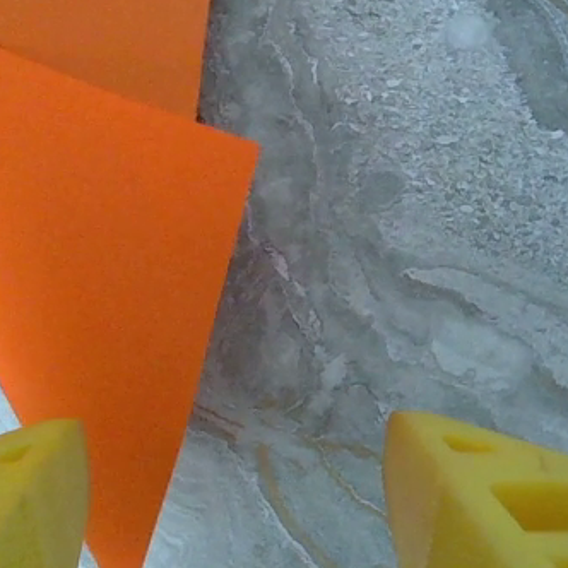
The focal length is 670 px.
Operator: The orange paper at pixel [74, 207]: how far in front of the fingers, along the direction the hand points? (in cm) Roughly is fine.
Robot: 5 centimeters
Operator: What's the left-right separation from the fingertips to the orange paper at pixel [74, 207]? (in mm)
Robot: left: 32 millimeters
